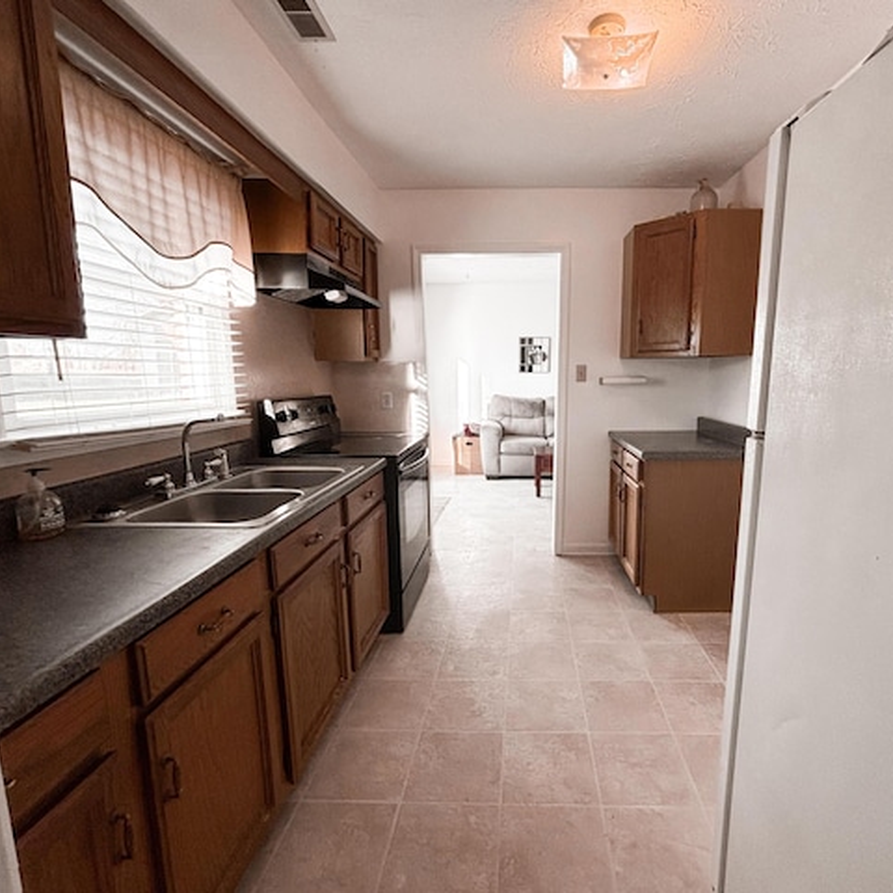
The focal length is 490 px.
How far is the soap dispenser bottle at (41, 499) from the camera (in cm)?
119.3
